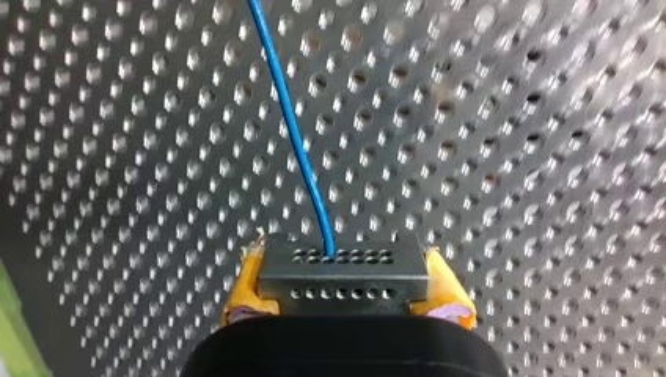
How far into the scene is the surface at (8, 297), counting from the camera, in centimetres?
34.7
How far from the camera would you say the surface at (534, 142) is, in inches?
9.1
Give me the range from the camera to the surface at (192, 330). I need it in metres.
0.329
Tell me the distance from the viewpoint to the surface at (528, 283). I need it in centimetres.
26.4
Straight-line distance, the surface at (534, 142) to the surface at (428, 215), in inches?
2.5
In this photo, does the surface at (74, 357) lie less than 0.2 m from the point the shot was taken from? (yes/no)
no
